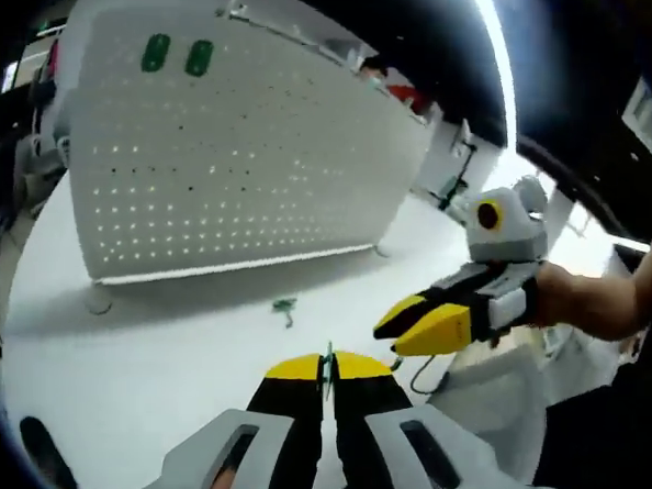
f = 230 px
the loose green hook at 285,307 depth estimate - 36.8 centimeters.
the white pegboard mounting plate at 242,162 distance from viewpoint - 28.2 centimeters.
camera range to the surface at 325,245 - 53.0 centimeters.
distance from camera to the surface at 209,125 - 22.1 centimeters.
distance from the surface at 325,245 to the loose green hook at 285,307 - 20.0 centimeters.
the surface at 183,421 depth (from camera) - 15.8 centimeters.
the surface at 246,175 camera distance - 29.8 centimeters.
